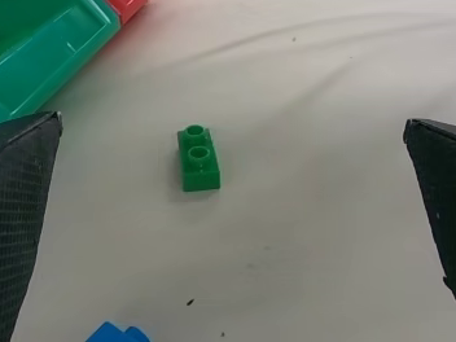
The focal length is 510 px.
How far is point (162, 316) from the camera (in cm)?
15.7
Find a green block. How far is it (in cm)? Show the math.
Pixel: (196, 150)
Opposite edges: (181, 159), (217, 155)
Span in pixels = √((217 - 181)² + (159 - 155)²) = 36 px
Physical span ≈ 1.5 cm
Depth = focal length × physical span / span in pixels = 510 × 1.5 / 36 = 21.2 cm
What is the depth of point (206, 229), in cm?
18.9
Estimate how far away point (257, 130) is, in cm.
24.0
